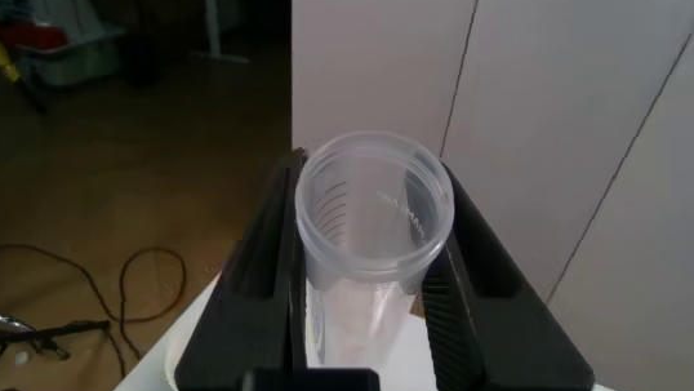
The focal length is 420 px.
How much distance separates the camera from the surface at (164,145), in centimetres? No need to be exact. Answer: 212 cm
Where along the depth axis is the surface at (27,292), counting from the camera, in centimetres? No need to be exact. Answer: 134 cm
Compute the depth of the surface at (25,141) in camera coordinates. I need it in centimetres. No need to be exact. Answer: 207 cm
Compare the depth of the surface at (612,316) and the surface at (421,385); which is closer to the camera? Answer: the surface at (421,385)
